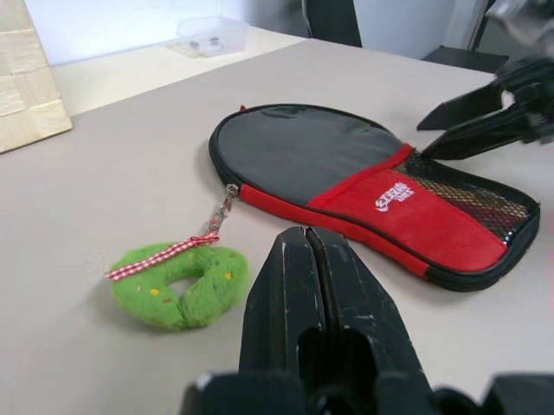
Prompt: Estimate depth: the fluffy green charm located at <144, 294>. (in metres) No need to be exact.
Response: About 0.18 m from the camera.

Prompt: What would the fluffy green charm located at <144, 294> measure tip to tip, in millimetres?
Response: I make the fluffy green charm located at <144, 294> about 65 mm.

